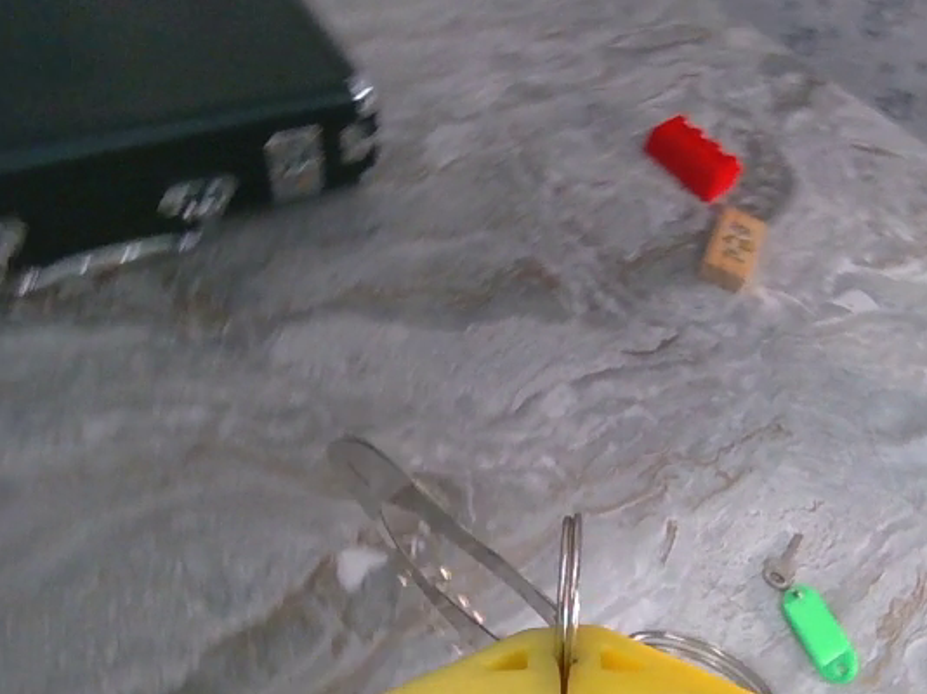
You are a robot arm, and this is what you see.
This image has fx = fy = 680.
Measuring the green key tag at 816,630's sideways offset from the gripper along the camera's right-to-left axis, is it negative or positive?
negative
For someone behind the camera facing the same way, is the green key tag at 816,630 on their left-hand side?
no
